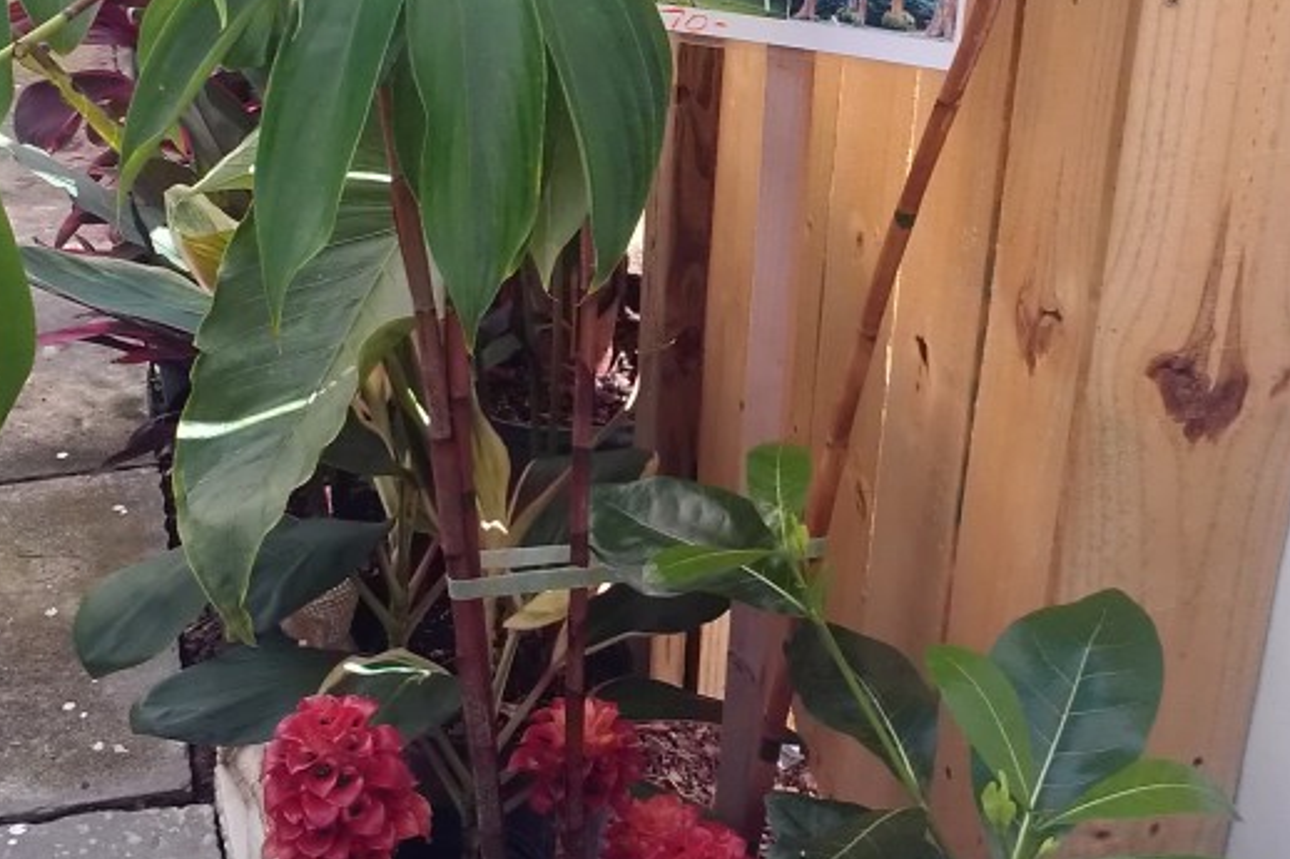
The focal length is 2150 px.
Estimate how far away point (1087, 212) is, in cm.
125.7
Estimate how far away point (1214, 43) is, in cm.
119.7
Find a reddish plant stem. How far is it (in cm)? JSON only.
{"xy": [456, 558], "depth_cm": 126.6}
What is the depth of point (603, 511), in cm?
126.5
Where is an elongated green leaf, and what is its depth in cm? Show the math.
Location: (277, 387)
Edges: (197, 573), (364, 187)
Size in pixels = √((364 − 197)² + (573 − 187)²) = 421 px
True size ≈ 24.4 cm
Distance from the camera = focal length × true size ÷ size in pixels = 2150 × 24.4 ÷ 421 = 124.6 cm
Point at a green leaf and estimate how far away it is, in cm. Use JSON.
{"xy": [471, 90], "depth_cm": 87.6}
